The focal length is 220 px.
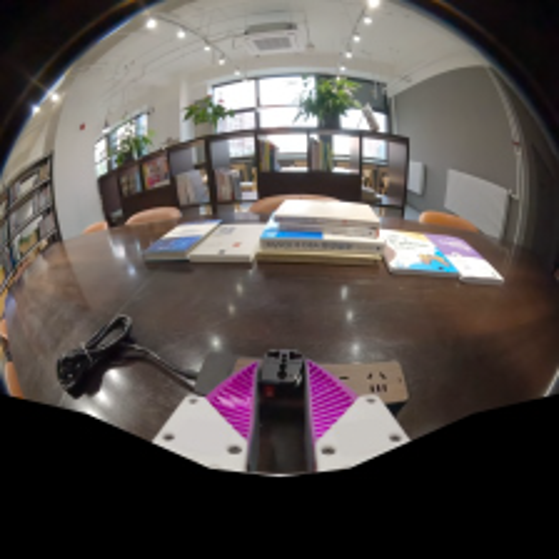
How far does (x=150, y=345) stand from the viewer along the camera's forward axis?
27.4 centimetres

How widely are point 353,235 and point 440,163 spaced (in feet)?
13.552

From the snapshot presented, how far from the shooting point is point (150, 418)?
0.177m

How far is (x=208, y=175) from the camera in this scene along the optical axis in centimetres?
158.4

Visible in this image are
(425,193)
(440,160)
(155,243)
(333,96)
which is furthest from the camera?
(425,193)

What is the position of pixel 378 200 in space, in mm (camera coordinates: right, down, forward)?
(759, -604, 1495)

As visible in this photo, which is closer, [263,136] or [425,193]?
[263,136]

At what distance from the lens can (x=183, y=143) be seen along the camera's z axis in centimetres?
145.6

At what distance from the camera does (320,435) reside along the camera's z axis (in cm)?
7.1

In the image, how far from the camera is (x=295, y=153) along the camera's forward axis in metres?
4.616

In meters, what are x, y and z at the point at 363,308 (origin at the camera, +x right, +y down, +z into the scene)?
(0.133, 0.047, 0.331)

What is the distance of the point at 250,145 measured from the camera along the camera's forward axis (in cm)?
459.2

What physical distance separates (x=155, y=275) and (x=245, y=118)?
5.994 m

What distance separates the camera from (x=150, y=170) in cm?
163.3

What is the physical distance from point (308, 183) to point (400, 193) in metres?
0.764

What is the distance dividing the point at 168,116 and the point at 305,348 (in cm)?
653.7

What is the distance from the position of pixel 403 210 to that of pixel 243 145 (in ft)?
15.035

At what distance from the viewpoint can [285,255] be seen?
17.82 inches

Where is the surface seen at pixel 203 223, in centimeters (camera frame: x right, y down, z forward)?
(-25.0, -18.2, 66.9)

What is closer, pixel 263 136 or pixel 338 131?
pixel 338 131

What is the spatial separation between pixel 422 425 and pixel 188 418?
9.24 inches

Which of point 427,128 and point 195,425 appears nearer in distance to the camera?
point 195,425

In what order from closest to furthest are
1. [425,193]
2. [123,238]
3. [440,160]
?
[123,238]
[440,160]
[425,193]
